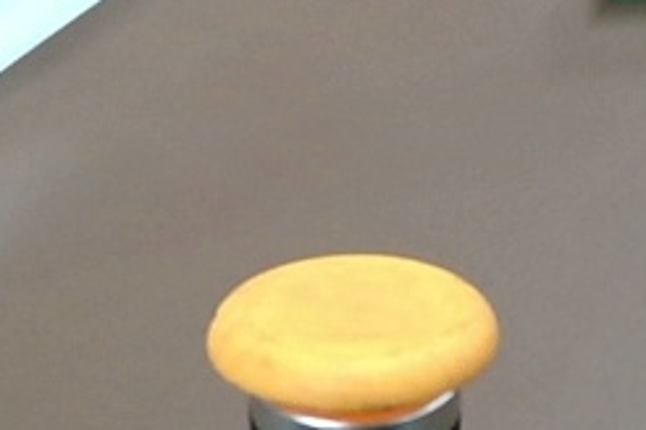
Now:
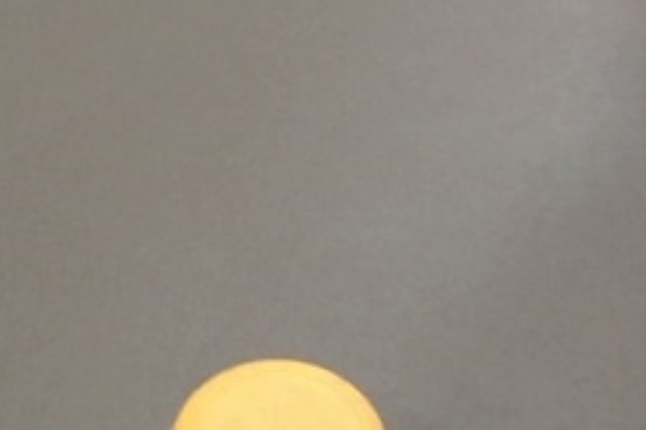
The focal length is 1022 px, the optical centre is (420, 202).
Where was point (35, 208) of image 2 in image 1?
[520, 383]
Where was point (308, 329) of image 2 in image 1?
out of view
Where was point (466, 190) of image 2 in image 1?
out of view
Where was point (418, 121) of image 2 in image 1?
out of view
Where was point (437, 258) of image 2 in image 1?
out of view
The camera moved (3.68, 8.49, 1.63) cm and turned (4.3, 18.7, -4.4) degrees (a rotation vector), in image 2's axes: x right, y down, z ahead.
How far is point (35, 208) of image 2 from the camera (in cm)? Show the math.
Match in image 1: (520, 383)
Lens distortion: small
With the camera's turn undone = (520, 383) rotated by (-4.3, -18.7, 4.4) degrees = (163, 464)
Parallax in y = 464 − 208 = 256 px
Pixels from centre = 464 − 202 = 262 px
Depth = (focal length × move down − pixels from centre × move ahead) / parallax = (1022 × 8.49 − 262 × 1.63) / 256 = (8676.78 − 427.06) / 256 = 8249.72 / 256 = 32.2 cm
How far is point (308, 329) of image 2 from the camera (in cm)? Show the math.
Match in image 1: out of view, so can't triangulate
Depth by eye ≈ 30.2 cm
